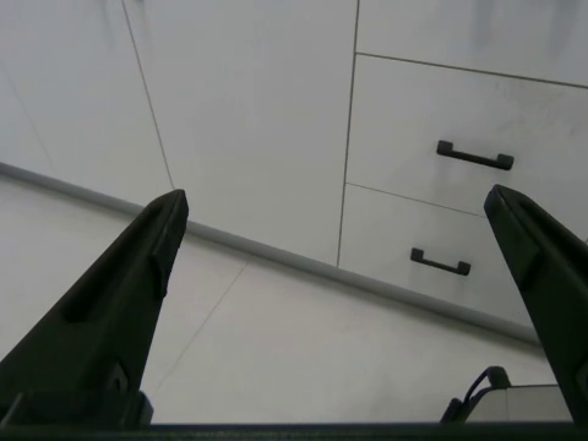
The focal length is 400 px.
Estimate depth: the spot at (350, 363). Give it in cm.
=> About 75.5 centimeters.
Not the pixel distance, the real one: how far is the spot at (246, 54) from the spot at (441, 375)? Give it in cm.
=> About 65.4 centimeters.
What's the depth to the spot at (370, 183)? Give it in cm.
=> About 65.0 centimeters.
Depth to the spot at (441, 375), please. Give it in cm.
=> About 73.0 centimeters.
